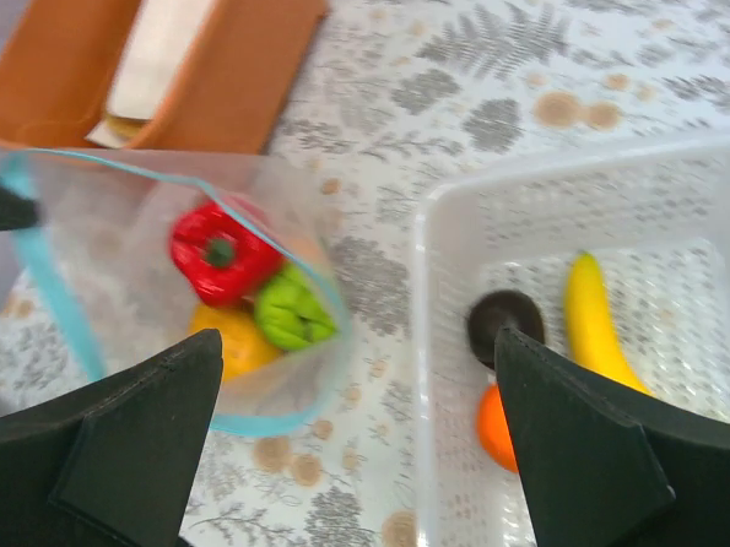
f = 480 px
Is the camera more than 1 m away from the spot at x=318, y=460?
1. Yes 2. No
2
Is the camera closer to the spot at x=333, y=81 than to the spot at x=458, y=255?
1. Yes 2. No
2
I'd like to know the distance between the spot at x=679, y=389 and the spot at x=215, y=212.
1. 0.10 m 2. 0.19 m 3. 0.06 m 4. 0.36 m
4
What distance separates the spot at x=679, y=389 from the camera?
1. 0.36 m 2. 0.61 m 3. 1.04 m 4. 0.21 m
1
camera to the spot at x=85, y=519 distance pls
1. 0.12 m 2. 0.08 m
2
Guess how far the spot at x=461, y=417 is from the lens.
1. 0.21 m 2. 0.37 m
2
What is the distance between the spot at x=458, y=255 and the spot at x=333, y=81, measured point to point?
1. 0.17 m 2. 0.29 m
2
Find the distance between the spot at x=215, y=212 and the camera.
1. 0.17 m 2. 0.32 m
2
